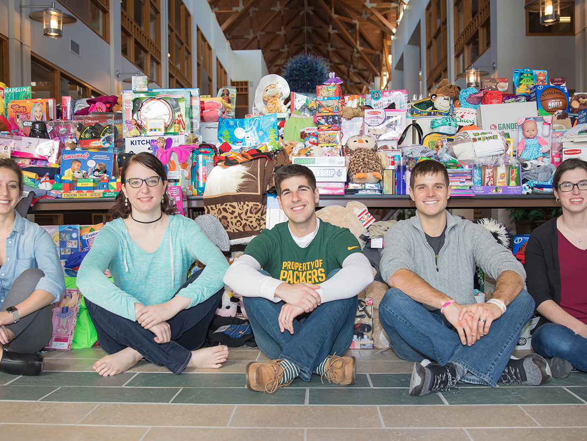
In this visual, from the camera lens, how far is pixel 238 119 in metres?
3.41

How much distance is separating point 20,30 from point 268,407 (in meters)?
6.36

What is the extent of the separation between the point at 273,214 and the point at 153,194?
79cm

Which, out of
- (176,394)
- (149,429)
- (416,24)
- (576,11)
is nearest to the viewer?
(149,429)

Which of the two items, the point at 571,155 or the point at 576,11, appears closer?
the point at 571,155

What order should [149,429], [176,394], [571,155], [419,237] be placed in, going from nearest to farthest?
[149,429] < [176,394] < [419,237] < [571,155]

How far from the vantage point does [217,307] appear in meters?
2.37

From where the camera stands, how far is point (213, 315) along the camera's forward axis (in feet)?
7.41

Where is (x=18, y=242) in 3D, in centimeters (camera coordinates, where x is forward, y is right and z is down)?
(224, -125, 10)

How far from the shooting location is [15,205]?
224 centimetres

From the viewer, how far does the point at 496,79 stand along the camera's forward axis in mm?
3642

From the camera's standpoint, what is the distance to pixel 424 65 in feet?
44.1

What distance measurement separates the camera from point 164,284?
2.18 metres

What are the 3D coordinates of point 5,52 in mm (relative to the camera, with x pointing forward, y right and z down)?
(5930, -3457, -2013)

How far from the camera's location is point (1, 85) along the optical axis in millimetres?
3720

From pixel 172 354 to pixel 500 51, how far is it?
837 cm

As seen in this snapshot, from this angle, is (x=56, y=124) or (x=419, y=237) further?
(x=56, y=124)

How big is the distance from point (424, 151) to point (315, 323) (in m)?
1.68

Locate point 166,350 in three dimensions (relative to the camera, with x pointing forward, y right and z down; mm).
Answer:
(1989, -511, 526)

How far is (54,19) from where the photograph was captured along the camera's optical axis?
561 centimetres

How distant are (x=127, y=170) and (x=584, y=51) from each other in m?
7.78

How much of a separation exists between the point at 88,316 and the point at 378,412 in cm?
163

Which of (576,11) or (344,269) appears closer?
(344,269)
